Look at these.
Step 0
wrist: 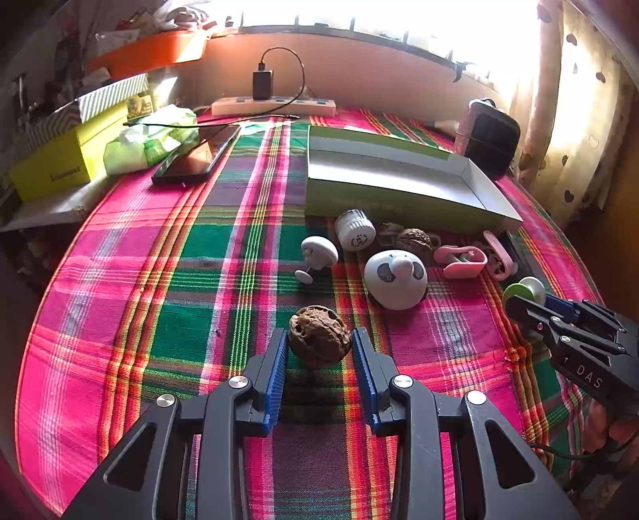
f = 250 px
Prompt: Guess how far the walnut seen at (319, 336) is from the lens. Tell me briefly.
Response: The camera is 10.7 cm from the walnut seen at (319, 336).

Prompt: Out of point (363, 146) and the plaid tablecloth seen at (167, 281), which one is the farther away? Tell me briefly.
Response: point (363, 146)

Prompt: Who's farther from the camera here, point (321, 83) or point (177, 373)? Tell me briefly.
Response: My answer is point (321, 83).

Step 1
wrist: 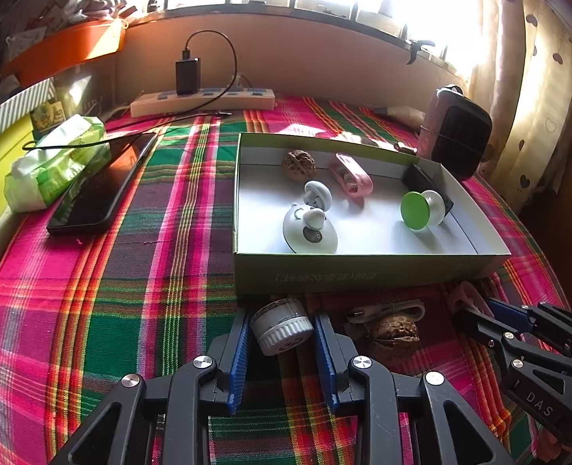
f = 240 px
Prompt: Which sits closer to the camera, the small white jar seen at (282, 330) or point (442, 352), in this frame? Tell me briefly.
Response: That's the small white jar seen at (282, 330).

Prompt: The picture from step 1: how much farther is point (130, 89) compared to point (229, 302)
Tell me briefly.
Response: About 27.6 cm.

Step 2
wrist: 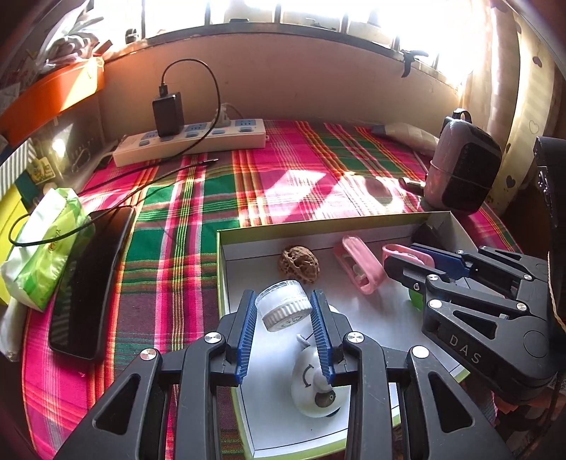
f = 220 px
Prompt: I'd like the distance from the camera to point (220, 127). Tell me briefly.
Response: About 29.7 cm.

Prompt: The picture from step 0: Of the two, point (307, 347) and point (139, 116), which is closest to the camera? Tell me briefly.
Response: Point (307, 347).

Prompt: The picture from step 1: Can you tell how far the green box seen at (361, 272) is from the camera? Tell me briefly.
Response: Its depth is about 13.0 cm.

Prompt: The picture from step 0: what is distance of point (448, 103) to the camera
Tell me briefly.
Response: Its depth is about 49.4 cm.

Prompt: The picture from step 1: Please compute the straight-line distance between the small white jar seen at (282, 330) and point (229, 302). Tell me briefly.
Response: The distance is about 4.3 cm.

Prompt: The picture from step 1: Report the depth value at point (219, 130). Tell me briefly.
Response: Close to 29.2 cm.

